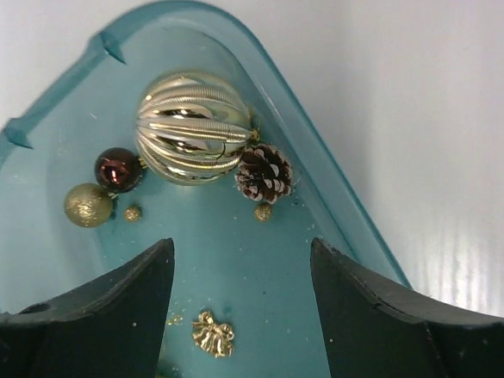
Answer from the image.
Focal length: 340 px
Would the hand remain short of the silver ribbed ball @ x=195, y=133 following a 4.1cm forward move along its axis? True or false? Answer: True
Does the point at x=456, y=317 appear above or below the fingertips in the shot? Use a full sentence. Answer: The point at x=456, y=317 appears below the fingertips in the shot.
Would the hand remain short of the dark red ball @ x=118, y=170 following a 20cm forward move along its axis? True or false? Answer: False
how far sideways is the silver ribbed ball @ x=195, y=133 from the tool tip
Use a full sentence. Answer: For the fingers to line up with the silver ribbed ball @ x=195, y=133, the hand should shift 1.1in to the left.
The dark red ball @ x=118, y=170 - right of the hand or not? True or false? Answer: False
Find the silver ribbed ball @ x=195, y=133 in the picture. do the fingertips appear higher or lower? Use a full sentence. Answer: The fingertips are lower in the picture.
